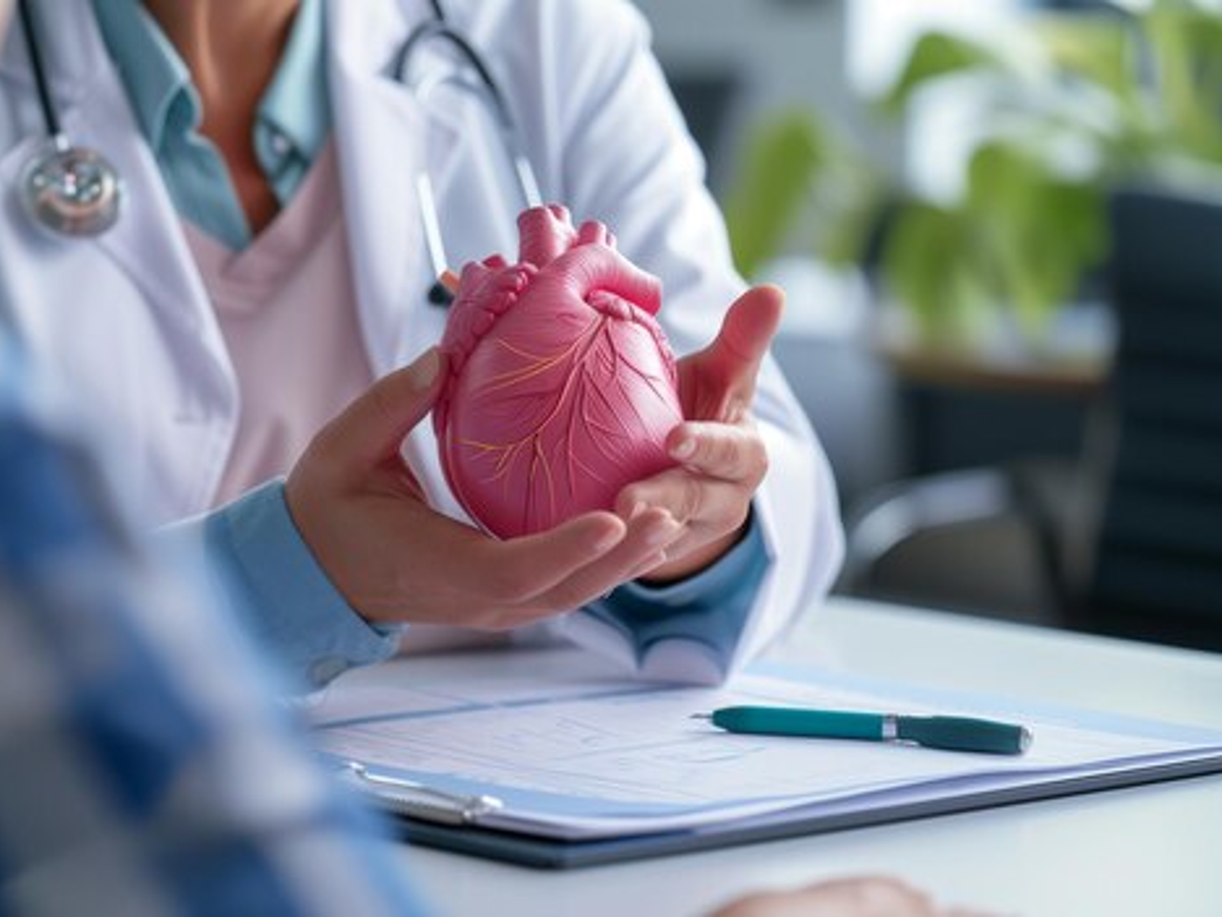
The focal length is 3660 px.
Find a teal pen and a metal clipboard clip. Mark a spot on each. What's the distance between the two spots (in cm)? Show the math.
Teal pen: at (878, 727), depth ≈ 143.3 cm
Metal clipboard clip: at (421, 798), depth ≈ 132.2 cm
Difference across the image ≈ 17.8 cm
Depth difference = 143.3 − 132.2 = 11.1 cm
Distance = √(difference across the image² + depth difference²) = √(17.8² + 11.1²) = 21.0 cm
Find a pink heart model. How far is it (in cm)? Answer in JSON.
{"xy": [554, 380], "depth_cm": 140.1}
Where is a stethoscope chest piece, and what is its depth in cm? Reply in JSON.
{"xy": [71, 192], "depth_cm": 167.5}
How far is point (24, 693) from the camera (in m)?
0.947
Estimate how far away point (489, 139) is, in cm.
179.9
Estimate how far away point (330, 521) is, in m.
1.490
